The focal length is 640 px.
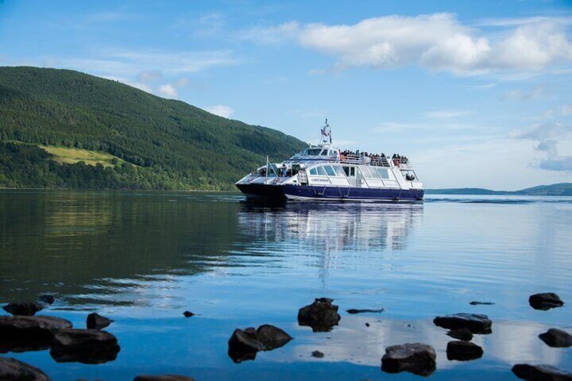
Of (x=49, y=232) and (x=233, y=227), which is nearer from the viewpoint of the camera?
(x=49, y=232)

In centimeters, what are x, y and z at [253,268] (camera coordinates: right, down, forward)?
(-123, 299, 2458)

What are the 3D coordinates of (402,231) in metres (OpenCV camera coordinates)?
(8.25, 2.92, 45.56)

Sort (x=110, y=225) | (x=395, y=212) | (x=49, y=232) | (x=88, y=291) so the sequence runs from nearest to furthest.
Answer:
1. (x=88, y=291)
2. (x=49, y=232)
3. (x=110, y=225)
4. (x=395, y=212)

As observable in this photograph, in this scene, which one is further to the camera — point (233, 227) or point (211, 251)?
point (233, 227)

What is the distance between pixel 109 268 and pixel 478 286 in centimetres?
1307

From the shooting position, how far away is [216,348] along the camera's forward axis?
13.4 m

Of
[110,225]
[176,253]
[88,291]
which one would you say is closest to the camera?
[88,291]

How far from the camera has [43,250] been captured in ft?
91.8

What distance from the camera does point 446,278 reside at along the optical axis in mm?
23359

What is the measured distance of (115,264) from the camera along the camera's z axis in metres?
24.7

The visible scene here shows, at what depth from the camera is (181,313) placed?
53.7 feet

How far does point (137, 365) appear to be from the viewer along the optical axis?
40.3 feet

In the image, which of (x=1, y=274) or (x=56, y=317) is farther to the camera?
(x=1, y=274)

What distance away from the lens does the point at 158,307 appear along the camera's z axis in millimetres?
16938

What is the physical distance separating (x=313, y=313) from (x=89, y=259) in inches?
506

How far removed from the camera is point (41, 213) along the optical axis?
183 ft

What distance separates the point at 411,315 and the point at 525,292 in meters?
6.25

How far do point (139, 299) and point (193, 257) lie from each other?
9.61m

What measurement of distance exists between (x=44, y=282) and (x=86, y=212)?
40.2 m

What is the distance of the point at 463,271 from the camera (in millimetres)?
25516

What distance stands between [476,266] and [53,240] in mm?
20409

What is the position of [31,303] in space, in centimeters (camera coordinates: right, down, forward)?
(-631, 279, 1591)
